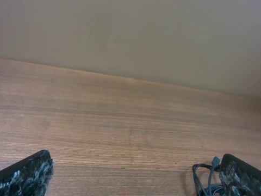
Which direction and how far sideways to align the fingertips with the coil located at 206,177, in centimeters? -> 12.5 centimeters to the right
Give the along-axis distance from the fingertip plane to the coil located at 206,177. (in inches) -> 6.1 inches
